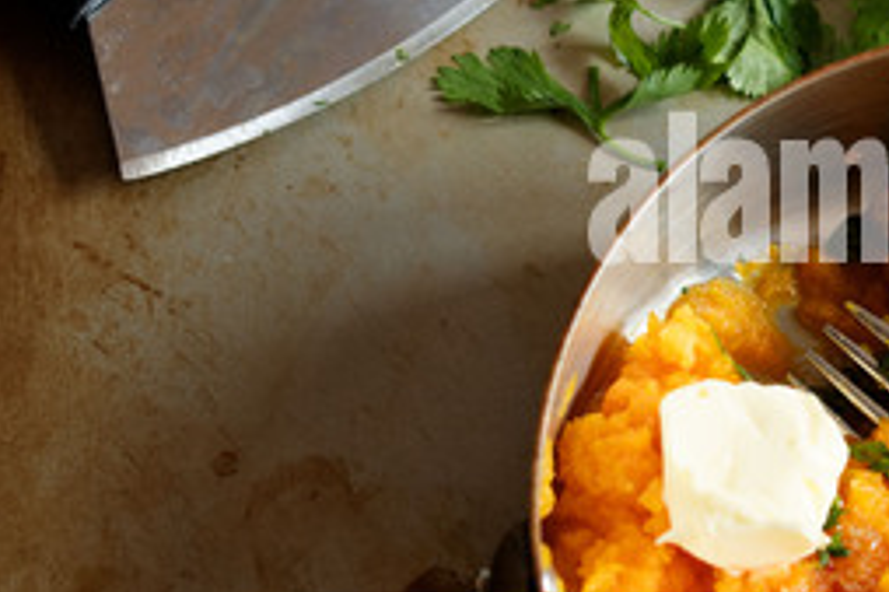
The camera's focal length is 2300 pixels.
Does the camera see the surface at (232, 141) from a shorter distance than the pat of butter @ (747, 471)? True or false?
false
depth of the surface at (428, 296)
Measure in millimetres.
525 mm
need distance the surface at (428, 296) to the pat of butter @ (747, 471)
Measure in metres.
0.116 m
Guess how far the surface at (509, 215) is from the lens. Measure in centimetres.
53.1 cm
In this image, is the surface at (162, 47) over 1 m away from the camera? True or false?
false
